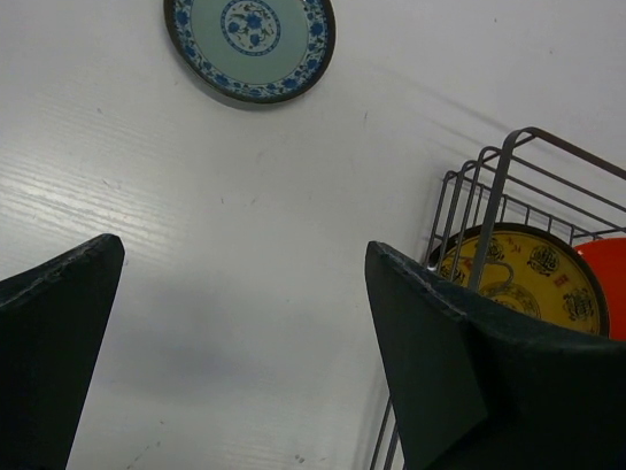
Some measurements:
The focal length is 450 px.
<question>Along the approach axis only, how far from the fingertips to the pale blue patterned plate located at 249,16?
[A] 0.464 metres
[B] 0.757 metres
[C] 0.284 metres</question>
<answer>C</answer>
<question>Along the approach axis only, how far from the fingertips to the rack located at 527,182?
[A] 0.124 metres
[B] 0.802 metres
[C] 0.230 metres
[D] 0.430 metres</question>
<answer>C</answer>
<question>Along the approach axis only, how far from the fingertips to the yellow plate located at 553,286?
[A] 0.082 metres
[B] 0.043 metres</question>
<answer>A</answer>
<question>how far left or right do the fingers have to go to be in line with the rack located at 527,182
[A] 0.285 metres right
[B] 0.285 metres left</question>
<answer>A</answer>
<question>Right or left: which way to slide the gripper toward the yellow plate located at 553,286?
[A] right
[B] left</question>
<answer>A</answer>
